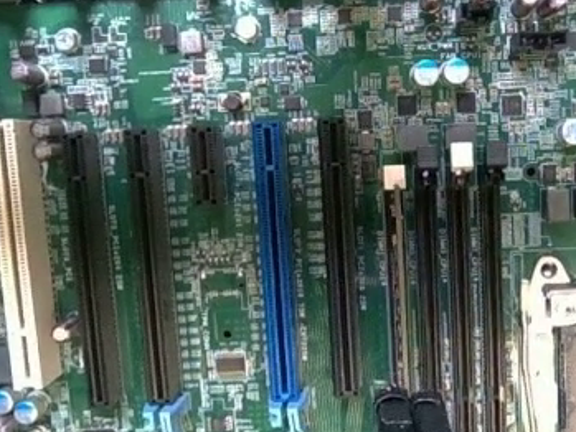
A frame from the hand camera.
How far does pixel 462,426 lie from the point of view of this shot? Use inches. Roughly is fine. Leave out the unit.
8
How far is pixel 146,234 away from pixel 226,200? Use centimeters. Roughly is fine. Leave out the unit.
3
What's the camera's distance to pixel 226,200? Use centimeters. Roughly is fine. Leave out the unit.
22
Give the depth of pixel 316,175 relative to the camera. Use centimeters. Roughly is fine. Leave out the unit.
21
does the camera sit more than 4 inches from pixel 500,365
Yep
